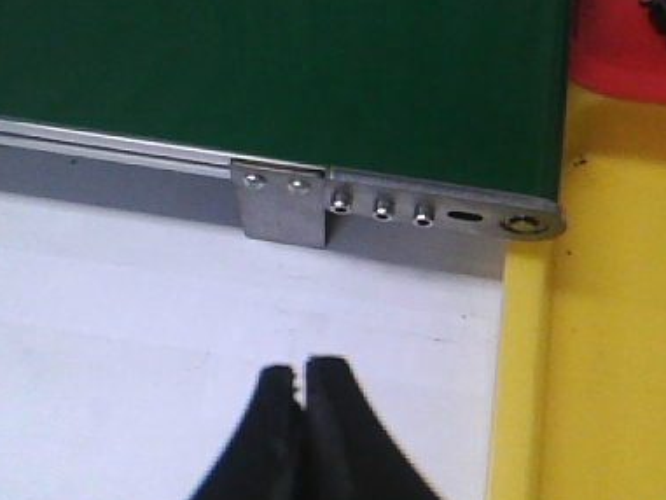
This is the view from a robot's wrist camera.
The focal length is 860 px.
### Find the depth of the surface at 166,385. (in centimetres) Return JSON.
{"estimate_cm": 33.1}

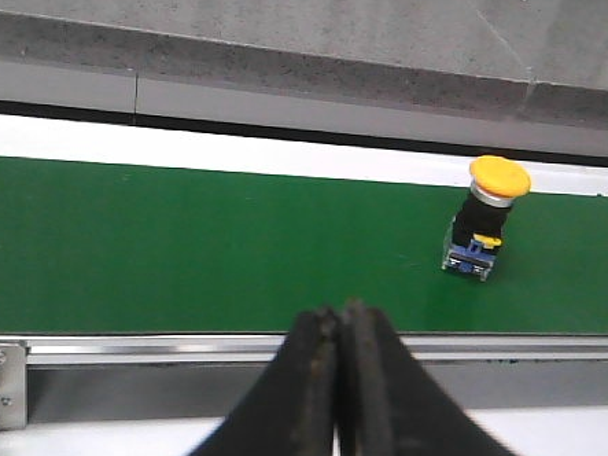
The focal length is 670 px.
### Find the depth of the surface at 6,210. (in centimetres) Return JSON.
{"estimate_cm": 40.5}

